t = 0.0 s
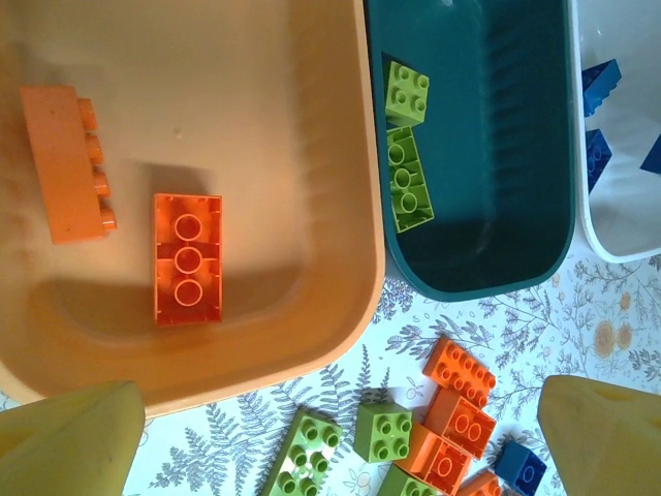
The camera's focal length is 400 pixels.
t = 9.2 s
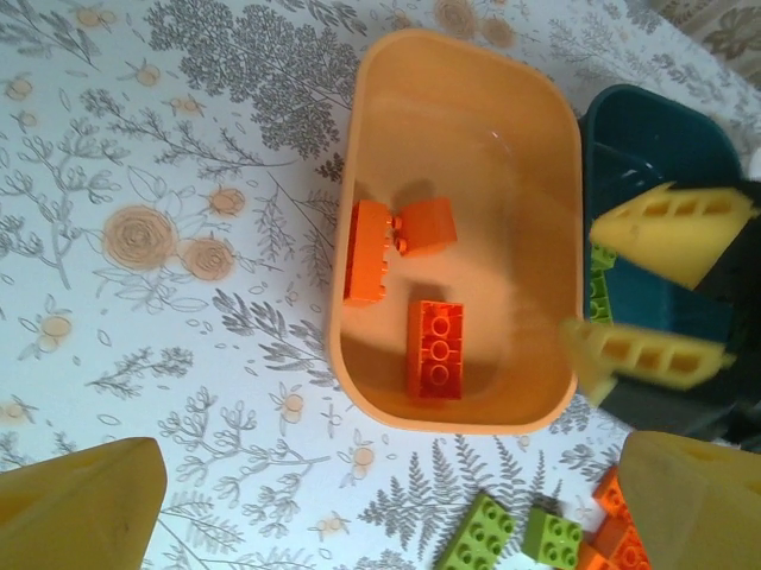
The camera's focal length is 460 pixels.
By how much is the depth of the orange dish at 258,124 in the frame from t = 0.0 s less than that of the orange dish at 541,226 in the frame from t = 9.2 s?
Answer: 10.5 cm
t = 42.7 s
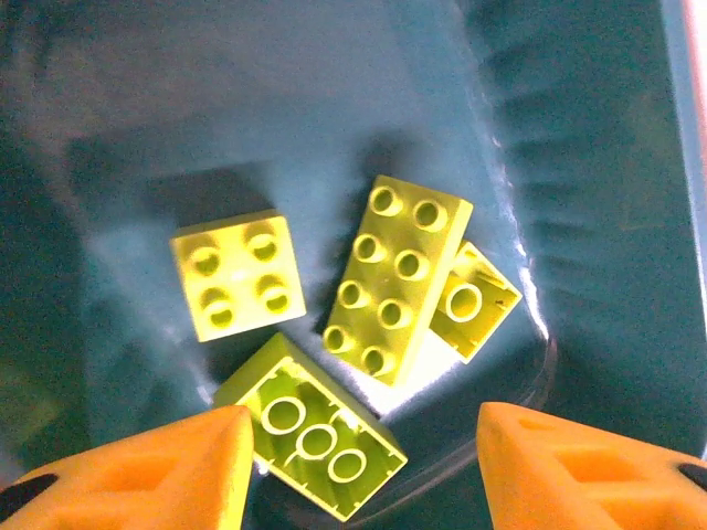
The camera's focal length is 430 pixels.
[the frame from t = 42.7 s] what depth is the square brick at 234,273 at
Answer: 12.1 cm
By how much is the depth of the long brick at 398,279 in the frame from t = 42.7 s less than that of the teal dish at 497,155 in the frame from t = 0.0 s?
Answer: 18.4 cm
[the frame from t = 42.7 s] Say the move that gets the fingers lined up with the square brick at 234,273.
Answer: 3.6 cm left, 1.7 cm up
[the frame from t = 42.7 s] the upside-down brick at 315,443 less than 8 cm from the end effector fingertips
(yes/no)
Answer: yes
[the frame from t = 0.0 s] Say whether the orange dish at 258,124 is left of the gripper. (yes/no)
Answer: yes
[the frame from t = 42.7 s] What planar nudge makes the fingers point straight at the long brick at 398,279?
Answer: 1.1 cm right, 0.9 cm up
